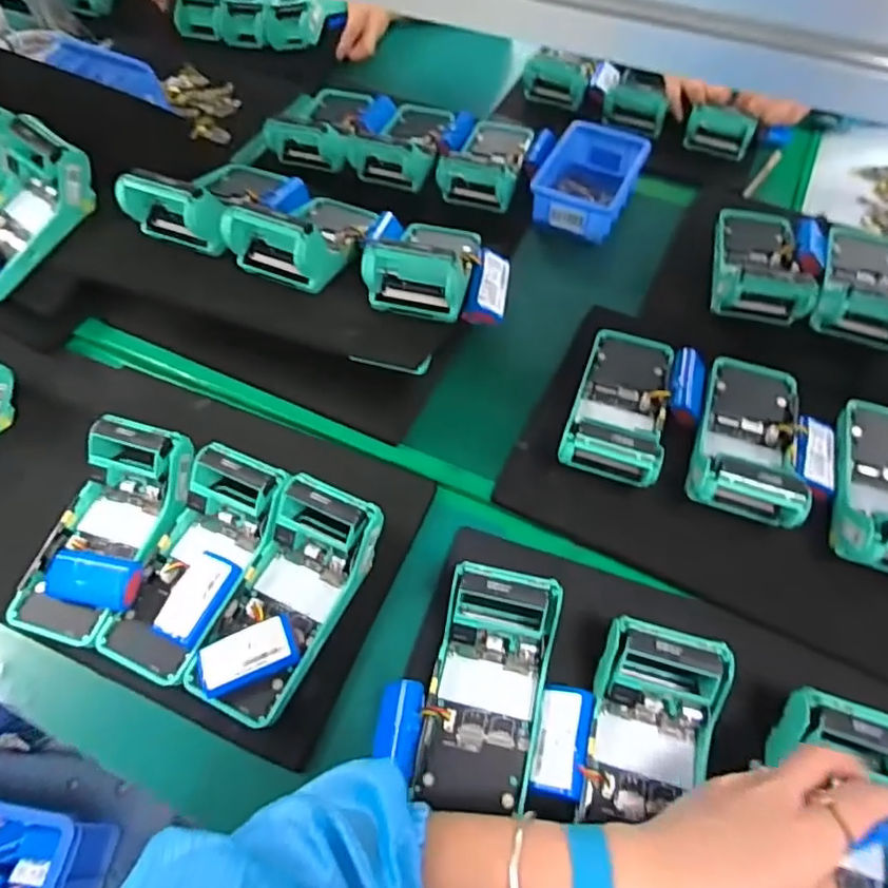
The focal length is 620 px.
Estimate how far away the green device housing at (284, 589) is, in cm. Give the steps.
Edges: (345, 492), (229, 718)
Real span ~ 18.6 cm
Span in the image = sqrt((345 - 229)**2 + (718 - 492)**2) = 254 px
Distance = focal length * real span / span in the image = 620 * 18.6 / 254 = 45.4 cm
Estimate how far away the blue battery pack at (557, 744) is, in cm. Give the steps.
Edges: (570, 687), (554, 797)
Real span ~ 7.3 cm
Span in the image = sqrt((570 - 554)**2 + (797 - 687)**2) = 111 px
Distance = focal length * real span / span in the image = 620 * 7.3 / 111 = 40.8 cm
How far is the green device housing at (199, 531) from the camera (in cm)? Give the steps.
Edges: (253, 457), (137, 675)
Real span ~ 19.2 cm
Span in the image = sqrt((253 - 137)**2 + (675 - 457)**2) = 247 px
Distance = focal length * real span / span in the image = 620 * 19.2 / 247 = 48.2 cm
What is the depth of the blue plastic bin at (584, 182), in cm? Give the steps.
Edges: (609, 127), (561, 231)
Real span ~ 13.5 cm
Span in the image = sqrt((609 - 561)**2 + (231 - 127)**2) = 115 px
Distance = focal length * real span / span in the image = 620 * 13.5 / 115 = 72.8 cm
